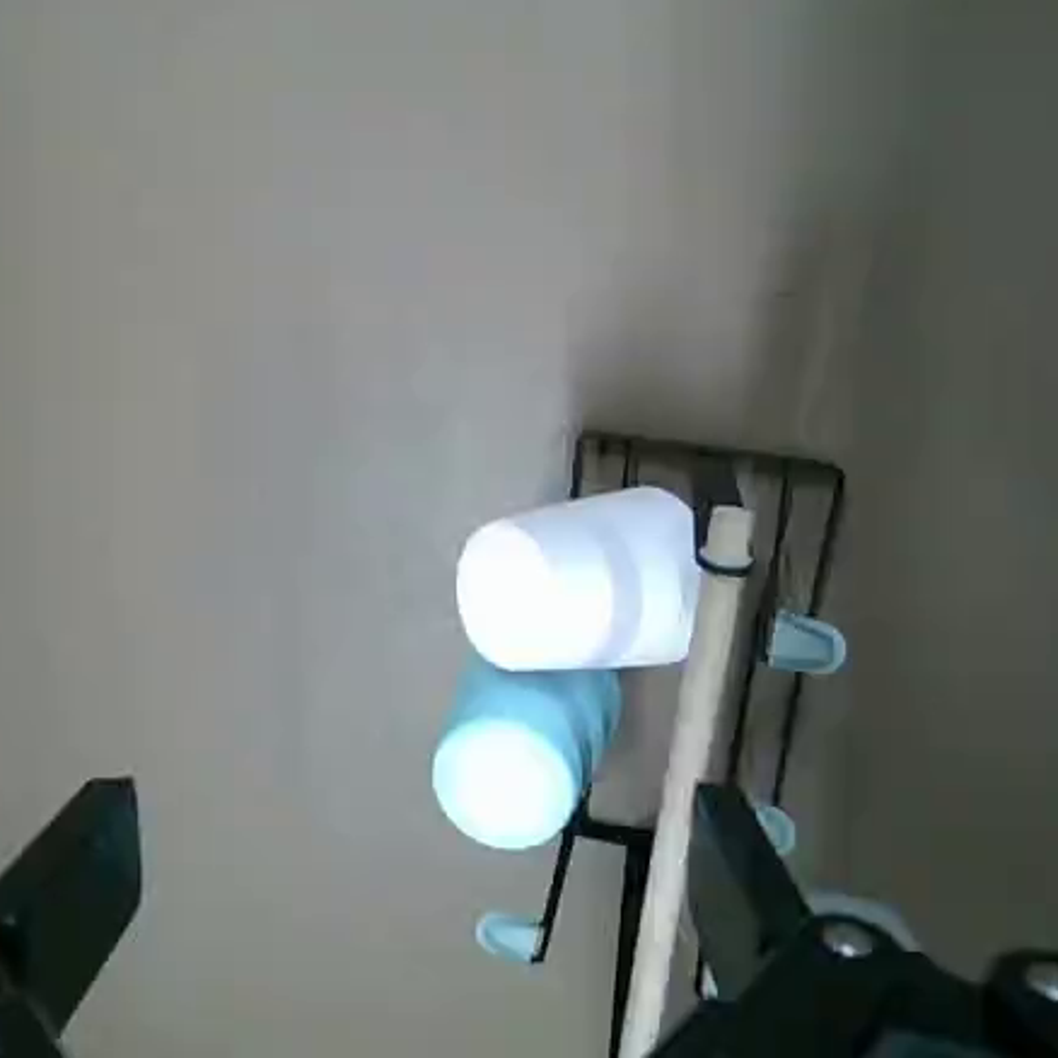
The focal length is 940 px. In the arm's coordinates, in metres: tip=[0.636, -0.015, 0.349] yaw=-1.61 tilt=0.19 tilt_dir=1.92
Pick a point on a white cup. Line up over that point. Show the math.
White cup: pixel (576, 578)
Where the gripper would land: (553, 514)
Gap right in the picture ≈ 0.010 m
Gap up in the picture ≈ -0.021 m
Picture right, in the arm's axes = (cos(yaw), sin(yaw)) = (cos(-1.61), sin(-1.61)) = (-0.039, -0.999)
Picture up, in the arm's axes = (-sin(yaw), cos(yaw)) = (0.999, -0.039)
Move = gap right × picture right + gap up × picture up = 0.010 × (-0.039, -0.999) + (-0.021) × (0.999, -0.039) = (-0.021, -0.009) m
Target = tip + move = (0.636, -0.015) + (-0.021, -0.009) = (0.615, -0.024) m
Distance to move = √((-0.021)² + (-0.009)²) = 0.023 m
Lined up already (within 0.02 m)? 0.023 ≥ 0.02, so no
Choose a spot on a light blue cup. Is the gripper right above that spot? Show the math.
Light blue cup: pixel (520, 757)
Where the gripper would land: (553, 514)
Gap right in the picture ≈ -0.009 m
Gap up in the picture ≈ -0.087 m
Picture right, in the arm's axes = (cos(yaw), sin(yaw)) = (cos(-1.61), sin(-1.61)) = (-0.039, -0.999)
Picture up, in the arm's axes = (-sin(yaw), cos(yaw)) = (0.999, -0.039)
Move = gap right × picture right + gap up × picture up = -0.009 × (-0.039, -0.999) + (-0.087) × (0.999, -0.039) = (-0.087, 0.012) m
Target = tip + move = (0.636, -0.015) + (-0.087, 0.012) = (0.549, -0.003) m
Distance to move = √((-0.087)² + 0.012²) = 0.088 m
Lined up (within 0.02 m)? 0.088 ≥ 0.02, so no
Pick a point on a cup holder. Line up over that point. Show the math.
Cup holder: pixel (694, 699)
Where the gripper would land: (553, 514)
Gap right in the picture ≈ 0.053 m
Gap up in the picture ≈ -0.055 m
Picture right, in the arm's axes = (cos(yaw), sin(yaw)) = (cos(-1.61), sin(-1.61)) = (-0.039, -0.999)
Picture up, in the arm's axes = (-sin(yaw), cos(yaw)) = (0.999, -0.039)
Move = gap right × picture right + gap up × picture up = 0.053 × (-0.039, -0.999) + (-0.055) × (0.999, -0.039) = (-0.057, -0.051) m
Target = tip + move = (0.636, -0.015) + (-0.057, -0.051) = (0.579, -0.066) m
Distance to move = √((-0.057)² + (-0.051)²) = 0.076 m
Lined up already (within 0.02 m)? 0.076 ≥ 0.02, so no
